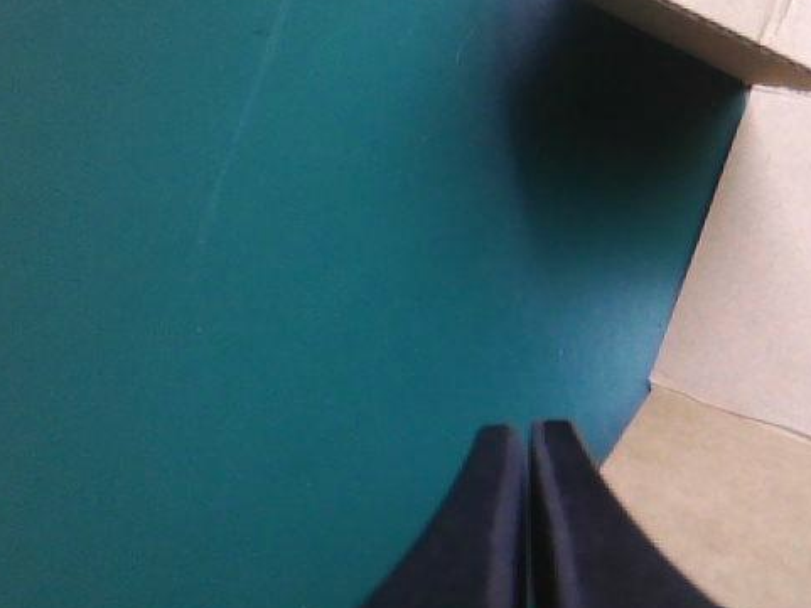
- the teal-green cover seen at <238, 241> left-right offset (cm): left 8.6
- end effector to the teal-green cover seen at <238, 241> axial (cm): 14.4
